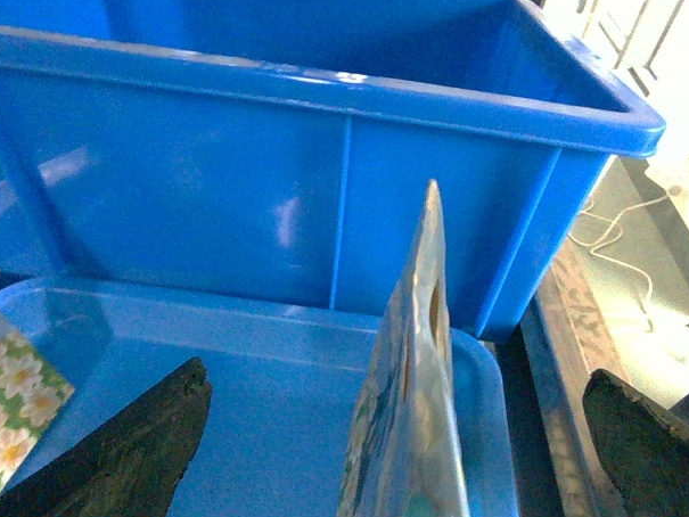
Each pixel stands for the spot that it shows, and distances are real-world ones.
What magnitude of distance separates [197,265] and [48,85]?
0.386ft

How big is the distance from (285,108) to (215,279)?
0.413ft

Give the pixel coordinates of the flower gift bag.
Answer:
(413, 399)

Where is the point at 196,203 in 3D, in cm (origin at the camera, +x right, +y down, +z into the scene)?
(-8.1, -3.0, 25.4)

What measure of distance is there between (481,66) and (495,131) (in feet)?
1.08

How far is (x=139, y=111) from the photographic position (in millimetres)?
221

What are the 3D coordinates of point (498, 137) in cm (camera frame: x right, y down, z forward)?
(7.1, -5.6, 21.1)

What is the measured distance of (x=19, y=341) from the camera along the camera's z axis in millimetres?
235

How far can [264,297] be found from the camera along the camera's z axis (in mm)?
295

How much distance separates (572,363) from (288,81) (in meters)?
0.22

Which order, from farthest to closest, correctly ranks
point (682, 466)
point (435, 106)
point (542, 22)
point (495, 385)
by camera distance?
point (542, 22) > point (495, 385) > point (435, 106) > point (682, 466)

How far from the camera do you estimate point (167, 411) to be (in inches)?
3.29

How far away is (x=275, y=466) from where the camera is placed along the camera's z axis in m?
0.24

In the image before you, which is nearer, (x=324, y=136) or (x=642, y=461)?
(x=642, y=461)

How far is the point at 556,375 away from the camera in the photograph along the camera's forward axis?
26.7 centimetres

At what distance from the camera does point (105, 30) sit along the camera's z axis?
19.67 inches

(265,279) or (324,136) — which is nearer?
(324,136)

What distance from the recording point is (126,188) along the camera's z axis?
254 mm

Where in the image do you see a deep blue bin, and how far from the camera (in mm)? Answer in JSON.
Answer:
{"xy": [324, 159], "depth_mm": 226}
